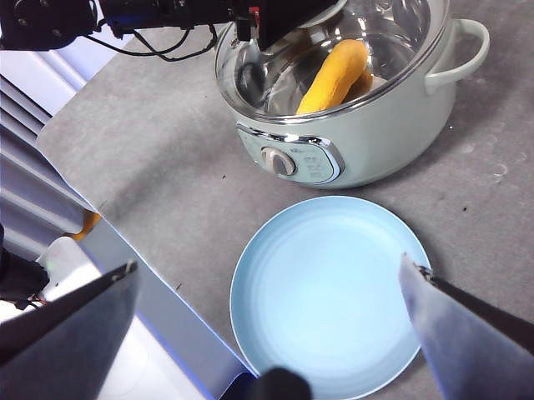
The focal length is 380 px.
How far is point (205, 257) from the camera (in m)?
0.466
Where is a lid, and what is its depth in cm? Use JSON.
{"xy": [264, 85], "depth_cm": 47.7}
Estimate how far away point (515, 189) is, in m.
0.369
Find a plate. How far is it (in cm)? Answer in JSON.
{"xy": [318, 308], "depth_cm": 37.5}
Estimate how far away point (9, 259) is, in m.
0.603
